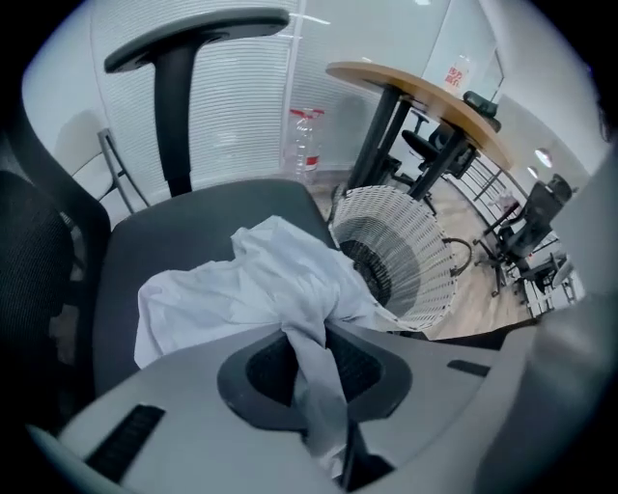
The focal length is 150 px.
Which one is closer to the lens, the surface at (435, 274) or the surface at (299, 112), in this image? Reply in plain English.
Pretty sure it's the surface at (435, 274).
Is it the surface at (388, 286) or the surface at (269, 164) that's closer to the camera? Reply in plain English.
The surface at (388, 286).
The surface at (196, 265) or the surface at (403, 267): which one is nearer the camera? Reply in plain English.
Going with the surface at (196, 265).
